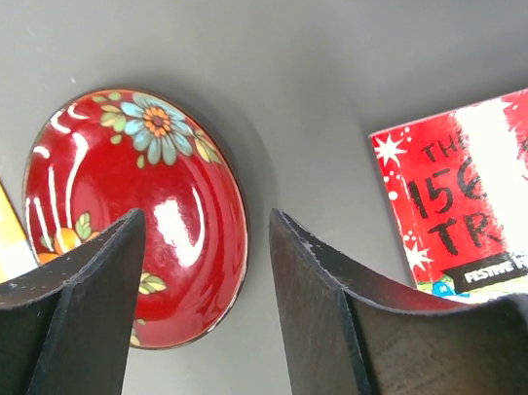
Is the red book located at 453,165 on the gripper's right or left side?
right
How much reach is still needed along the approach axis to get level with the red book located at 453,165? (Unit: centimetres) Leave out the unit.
1.8
